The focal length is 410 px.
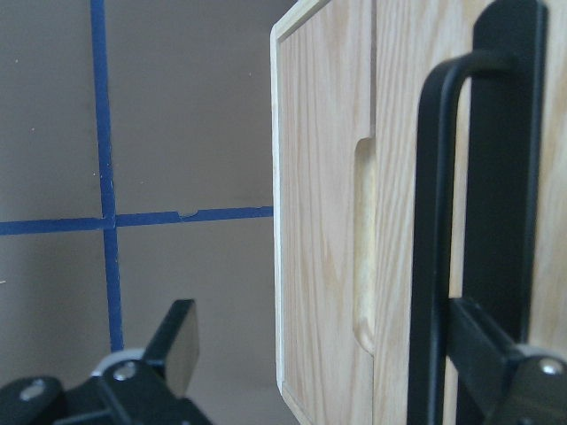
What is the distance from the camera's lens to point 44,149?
30.7cm

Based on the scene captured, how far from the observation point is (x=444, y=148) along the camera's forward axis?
128mm

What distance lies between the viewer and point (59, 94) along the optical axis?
307 millimetres

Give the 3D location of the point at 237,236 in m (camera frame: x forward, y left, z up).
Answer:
(0.366, 0.047, -0.023)

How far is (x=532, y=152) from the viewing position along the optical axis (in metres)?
0.131

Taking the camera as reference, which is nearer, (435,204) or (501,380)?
(501,380)

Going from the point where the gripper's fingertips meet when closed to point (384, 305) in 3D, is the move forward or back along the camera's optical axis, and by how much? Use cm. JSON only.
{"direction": "forward", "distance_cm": 6.4}

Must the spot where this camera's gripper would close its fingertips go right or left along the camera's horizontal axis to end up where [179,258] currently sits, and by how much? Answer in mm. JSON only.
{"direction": "left", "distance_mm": 106}

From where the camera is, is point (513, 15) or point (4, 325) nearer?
point (513, 15)

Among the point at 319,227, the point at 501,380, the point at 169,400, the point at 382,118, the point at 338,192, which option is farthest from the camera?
the point at 319,227

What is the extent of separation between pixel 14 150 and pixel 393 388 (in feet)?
0.991

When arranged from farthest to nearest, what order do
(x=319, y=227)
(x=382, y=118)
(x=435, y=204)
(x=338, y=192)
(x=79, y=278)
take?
(x=79, y=278)
(x=319, y=227)
(x=338, y=192)
(x=382, y=118)
(x=435, y=204)

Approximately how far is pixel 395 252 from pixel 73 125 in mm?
255

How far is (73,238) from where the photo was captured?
0.320 m

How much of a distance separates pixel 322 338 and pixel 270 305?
0.319 ft

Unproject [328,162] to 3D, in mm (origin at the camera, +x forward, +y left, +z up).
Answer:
(275, -25, 32)

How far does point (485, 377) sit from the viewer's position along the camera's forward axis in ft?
0.378

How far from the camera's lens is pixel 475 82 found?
150mm

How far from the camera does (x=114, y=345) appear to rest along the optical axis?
0.339m

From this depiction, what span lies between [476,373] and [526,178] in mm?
63

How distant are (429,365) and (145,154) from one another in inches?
10.67

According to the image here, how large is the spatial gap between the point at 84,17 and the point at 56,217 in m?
0.152

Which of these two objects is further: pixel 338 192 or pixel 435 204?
pixel 338 192

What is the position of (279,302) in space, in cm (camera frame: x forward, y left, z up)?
(37.5, 1.0, -8.3)

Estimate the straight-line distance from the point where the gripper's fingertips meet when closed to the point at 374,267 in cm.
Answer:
9.4

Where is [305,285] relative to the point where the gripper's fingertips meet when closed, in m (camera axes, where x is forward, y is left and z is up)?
(0.162, 0.000, -0.019)

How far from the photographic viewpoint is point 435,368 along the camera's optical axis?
138 millimetres
